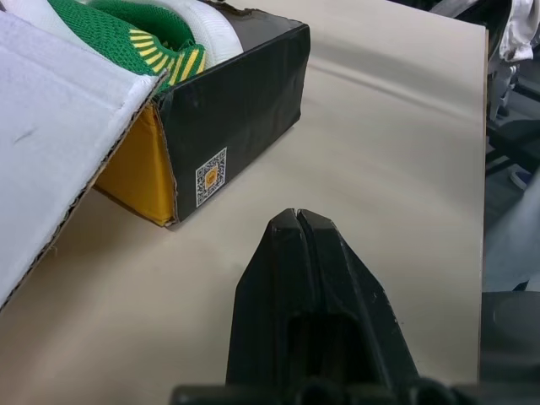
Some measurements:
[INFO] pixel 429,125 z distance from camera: 27.3 centimeters.
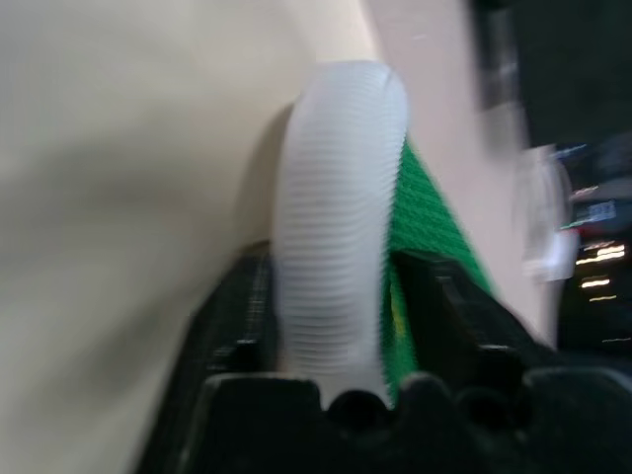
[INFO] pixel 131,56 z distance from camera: 8.8 centimeters.
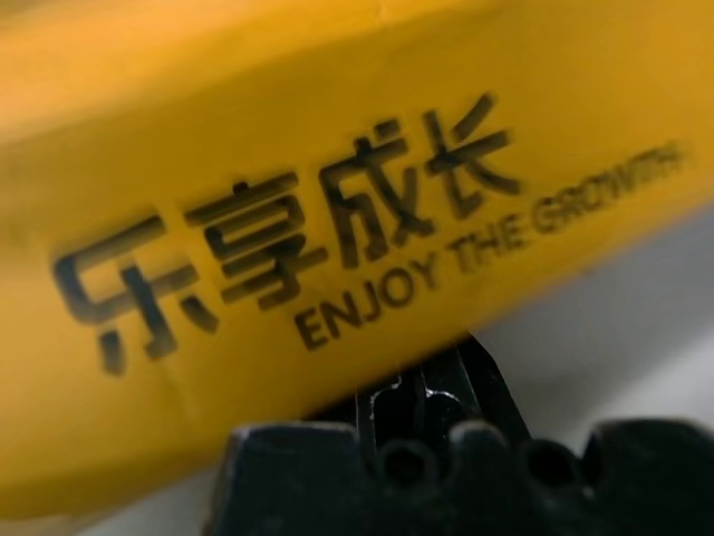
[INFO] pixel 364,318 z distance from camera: 7.1 centimeters.
